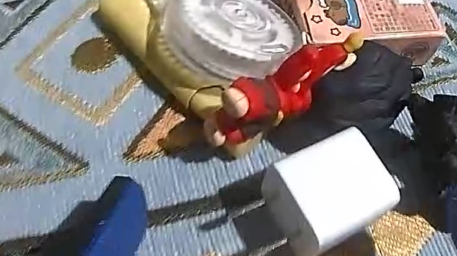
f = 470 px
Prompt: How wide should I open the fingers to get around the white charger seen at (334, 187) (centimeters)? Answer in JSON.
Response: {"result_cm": 3.3}

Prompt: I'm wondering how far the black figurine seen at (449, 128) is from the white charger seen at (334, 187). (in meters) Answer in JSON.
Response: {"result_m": 0.043}

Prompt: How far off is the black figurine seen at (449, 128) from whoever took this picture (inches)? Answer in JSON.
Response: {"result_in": 5.5}

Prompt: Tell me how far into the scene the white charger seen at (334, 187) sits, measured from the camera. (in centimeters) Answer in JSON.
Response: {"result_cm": 12.1}

